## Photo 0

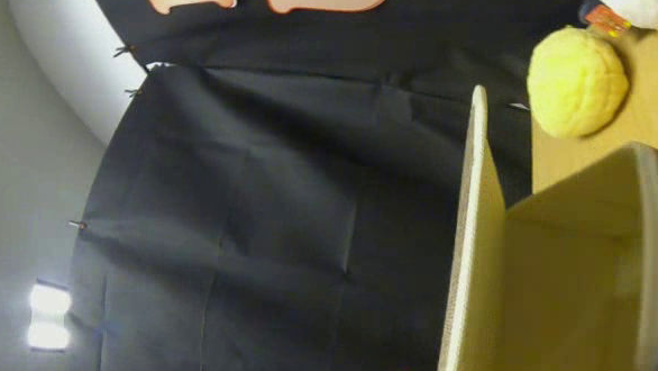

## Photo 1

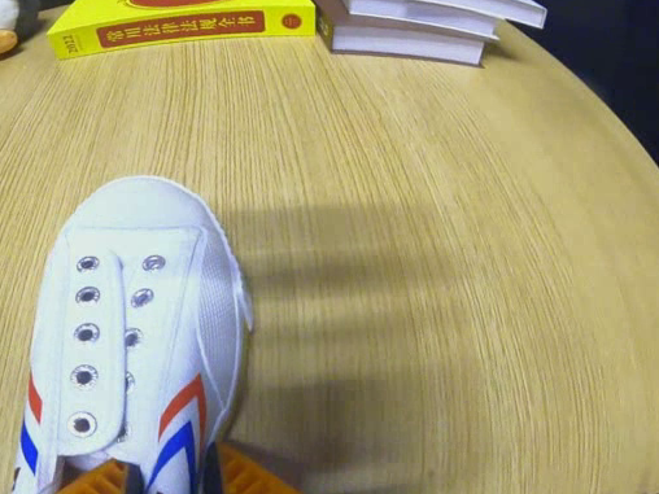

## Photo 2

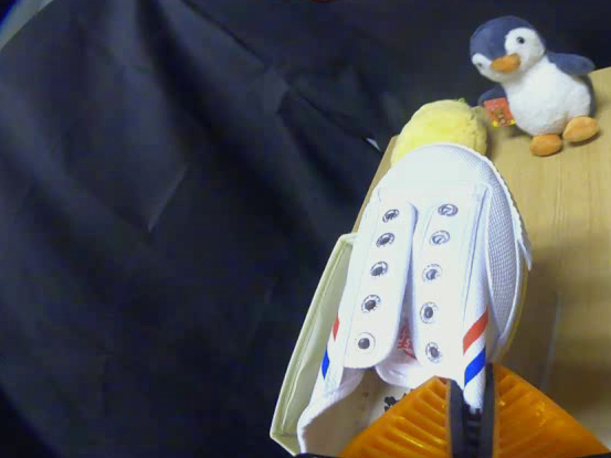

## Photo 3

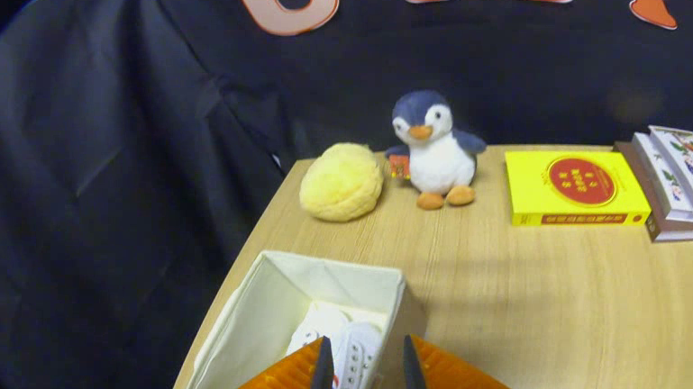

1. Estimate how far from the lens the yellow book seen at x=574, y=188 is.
about 38.4 cm
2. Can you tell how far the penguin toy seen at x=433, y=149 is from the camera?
about 46.5 cm
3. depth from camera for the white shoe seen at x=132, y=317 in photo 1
about 13.0 cm
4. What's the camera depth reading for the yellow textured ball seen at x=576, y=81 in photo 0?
about 36.4 cm
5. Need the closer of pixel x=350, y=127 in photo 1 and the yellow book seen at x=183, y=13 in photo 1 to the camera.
pixel x=350, y=127 in photo 1
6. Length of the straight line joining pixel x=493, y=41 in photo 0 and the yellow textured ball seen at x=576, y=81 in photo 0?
about 49.9 cm
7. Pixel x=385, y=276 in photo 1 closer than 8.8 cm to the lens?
no
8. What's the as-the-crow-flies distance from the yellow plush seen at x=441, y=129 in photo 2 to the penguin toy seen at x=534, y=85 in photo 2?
about 14.9 cm
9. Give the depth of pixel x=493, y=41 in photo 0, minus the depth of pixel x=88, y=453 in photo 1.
67.9 cm
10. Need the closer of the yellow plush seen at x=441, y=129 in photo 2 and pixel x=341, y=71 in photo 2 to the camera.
the yellow plush seen at x=441, y=129 in photo 2
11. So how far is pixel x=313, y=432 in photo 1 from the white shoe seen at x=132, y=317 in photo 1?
about 9.3 cm
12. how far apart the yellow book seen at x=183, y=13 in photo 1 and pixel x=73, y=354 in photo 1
about 35.4 cm
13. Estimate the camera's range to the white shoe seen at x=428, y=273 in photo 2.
about 13.3 cm
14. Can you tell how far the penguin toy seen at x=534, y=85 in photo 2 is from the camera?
about 35.3 cm
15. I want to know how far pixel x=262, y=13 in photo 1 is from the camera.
about 33.7 cm
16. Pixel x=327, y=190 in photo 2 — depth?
about 104.4 cm
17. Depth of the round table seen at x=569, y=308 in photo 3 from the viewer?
about 28.1 cm
